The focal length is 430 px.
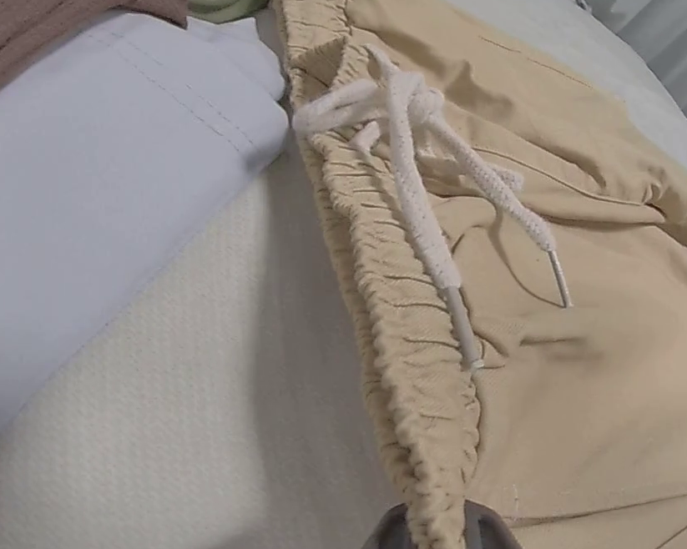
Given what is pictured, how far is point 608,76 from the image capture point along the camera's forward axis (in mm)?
584

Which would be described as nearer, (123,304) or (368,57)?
(123,304)

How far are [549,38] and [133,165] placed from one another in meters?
0.593

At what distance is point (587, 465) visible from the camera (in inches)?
5.31

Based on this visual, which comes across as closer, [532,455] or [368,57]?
[532,455]

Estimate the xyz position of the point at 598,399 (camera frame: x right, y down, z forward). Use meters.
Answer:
(0.102, 0.051, 0.151)

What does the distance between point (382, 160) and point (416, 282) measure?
45 millimetres

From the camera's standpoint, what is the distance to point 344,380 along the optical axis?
0.125 meters

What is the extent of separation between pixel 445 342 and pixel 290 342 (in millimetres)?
47

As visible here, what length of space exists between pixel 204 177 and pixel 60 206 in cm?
4.3

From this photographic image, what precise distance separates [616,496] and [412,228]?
128 millimetres

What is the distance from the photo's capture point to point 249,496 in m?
0.098

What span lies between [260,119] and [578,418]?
0.158 metres

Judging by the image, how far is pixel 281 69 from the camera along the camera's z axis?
0.169m

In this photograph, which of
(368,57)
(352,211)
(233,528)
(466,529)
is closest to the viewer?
(466,529)

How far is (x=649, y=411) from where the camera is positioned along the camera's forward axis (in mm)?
158

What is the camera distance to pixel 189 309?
0.119 meters

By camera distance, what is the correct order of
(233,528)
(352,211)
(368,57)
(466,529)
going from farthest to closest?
(368,57)
(352,211)
(233,528)
(466,529)

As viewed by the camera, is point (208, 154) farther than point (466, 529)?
Yes

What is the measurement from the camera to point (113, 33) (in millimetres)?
117

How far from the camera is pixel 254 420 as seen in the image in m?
0.109

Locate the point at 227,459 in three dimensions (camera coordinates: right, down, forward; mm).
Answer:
(-29, 44, 101)

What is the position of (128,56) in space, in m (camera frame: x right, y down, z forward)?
(-0.066, -0.064, 0.117)
